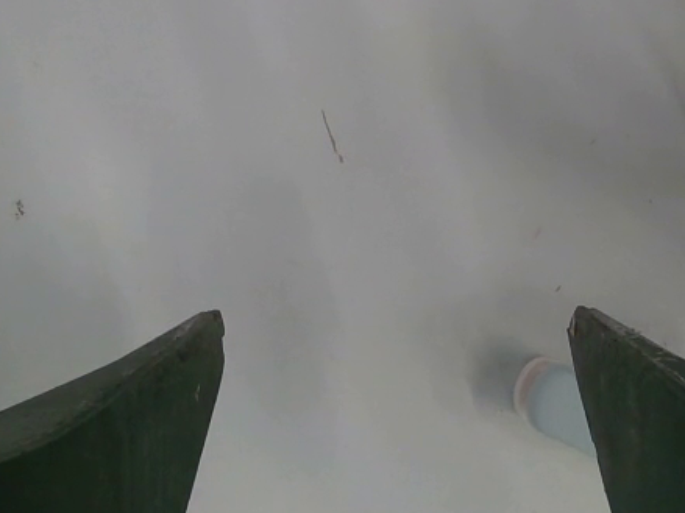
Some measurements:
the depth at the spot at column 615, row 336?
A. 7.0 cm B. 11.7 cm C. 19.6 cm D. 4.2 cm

B. 11.7 cm

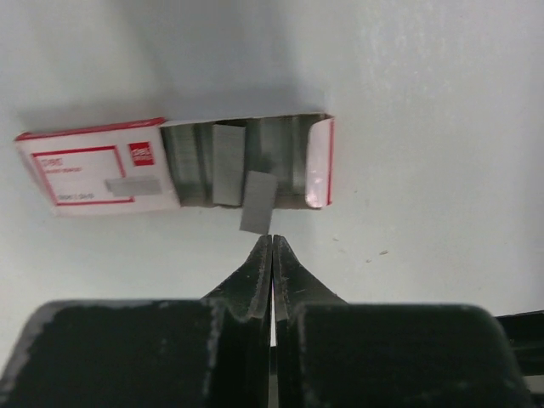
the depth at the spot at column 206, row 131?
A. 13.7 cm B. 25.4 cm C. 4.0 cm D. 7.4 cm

A. 13.7 cm

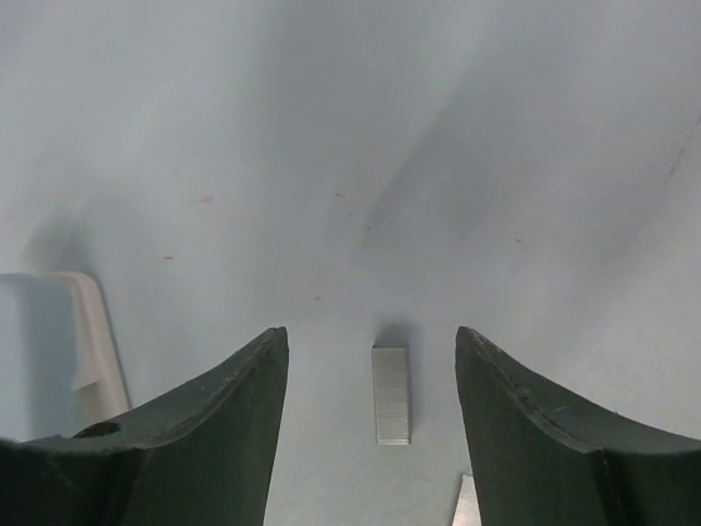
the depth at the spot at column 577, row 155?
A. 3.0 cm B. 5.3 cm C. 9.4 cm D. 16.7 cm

D. 16.7 cm

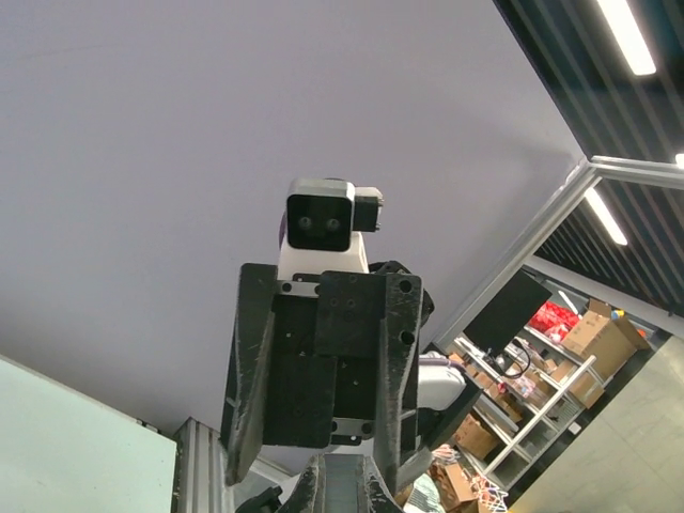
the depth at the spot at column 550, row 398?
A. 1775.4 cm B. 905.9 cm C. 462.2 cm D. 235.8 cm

C. 462.2 cm

